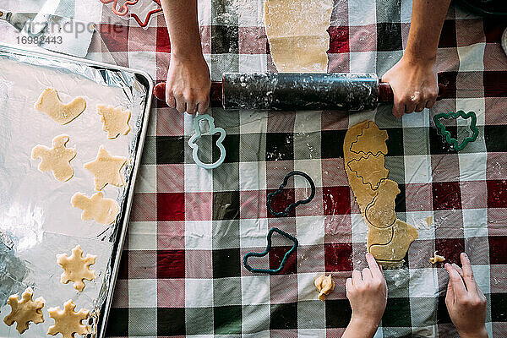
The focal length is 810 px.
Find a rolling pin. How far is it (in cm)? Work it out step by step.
Pixel: (297, 90)
Edge pixels: (153, 90), (442, 93)
Span in pixels = √((442 - 153)² + (93 - 90)²) = 289 px
Physical span ≈ 44.5 cm
Depth = focal length · physical span / span in pixels = 810 · 44.5 / 289 = 124.7 cm
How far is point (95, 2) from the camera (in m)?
1.316
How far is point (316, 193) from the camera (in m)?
1.295
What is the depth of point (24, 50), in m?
1.290
